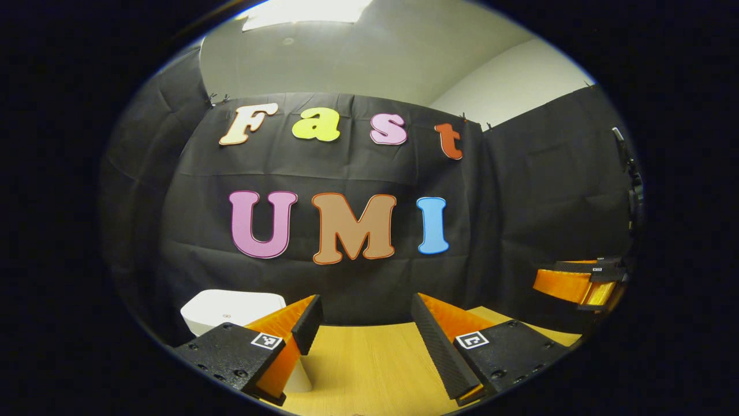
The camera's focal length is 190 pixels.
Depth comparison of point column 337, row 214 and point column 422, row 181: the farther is point column 422, row 181.
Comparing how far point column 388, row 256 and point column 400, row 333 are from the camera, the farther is point column 388, row 256.
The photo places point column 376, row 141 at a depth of 30.8 inches.
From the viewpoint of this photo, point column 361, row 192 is 28.4 inches away.
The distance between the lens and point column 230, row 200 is 23.6 inches.
